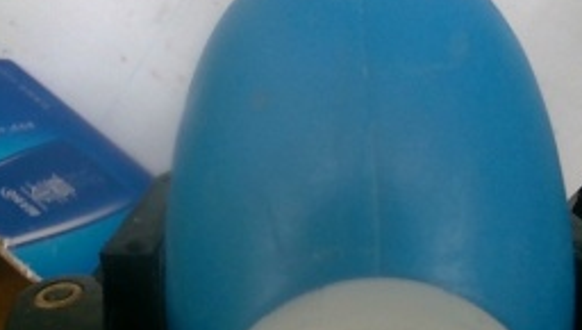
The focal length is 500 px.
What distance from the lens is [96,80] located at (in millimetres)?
370

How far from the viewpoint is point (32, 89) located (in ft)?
1.178

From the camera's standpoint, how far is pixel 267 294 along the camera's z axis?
0.224 ft

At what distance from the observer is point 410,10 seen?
0.079m

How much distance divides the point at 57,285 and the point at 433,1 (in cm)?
7.4

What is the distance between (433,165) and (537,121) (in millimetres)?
23

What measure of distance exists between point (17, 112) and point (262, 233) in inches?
12.08

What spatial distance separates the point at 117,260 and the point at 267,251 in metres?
0.025

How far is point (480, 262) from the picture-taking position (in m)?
0.068

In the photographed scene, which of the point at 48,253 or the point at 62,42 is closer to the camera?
the point at 48,253

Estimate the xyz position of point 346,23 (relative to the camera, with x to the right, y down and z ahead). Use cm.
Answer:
(0.9, -2.2, 7.8)

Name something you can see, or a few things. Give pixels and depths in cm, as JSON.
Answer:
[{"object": "bottle", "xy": [364, 121], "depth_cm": 7.2}, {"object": "blue carton", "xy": [21, 176], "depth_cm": 26.9}]

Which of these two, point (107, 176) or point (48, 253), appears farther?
point (107, 176)

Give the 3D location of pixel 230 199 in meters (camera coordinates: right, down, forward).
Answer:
(-0.009, 0.005, 0.073)

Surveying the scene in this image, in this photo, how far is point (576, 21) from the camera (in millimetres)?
316

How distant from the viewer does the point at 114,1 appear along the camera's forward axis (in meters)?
0.355

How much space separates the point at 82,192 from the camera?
298 millimetres

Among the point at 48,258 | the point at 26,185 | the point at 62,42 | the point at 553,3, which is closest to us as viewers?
the point at 48,258
